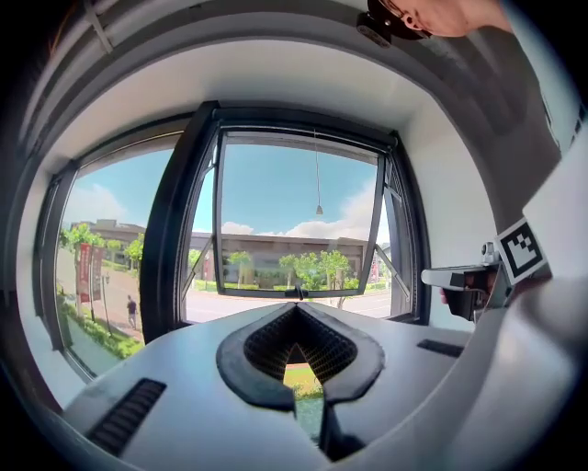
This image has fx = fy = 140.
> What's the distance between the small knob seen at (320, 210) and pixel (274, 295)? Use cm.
I get 47.3 cm.
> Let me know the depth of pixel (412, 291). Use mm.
Estimated at 411 mm.
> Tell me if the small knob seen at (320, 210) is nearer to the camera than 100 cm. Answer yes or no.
yes
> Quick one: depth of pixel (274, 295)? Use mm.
Roughly 663 mm from the viewpoint.
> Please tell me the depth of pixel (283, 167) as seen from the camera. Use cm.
The camera is 57.1 cm from pixel (283, 167).
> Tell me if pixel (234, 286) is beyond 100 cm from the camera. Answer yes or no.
no
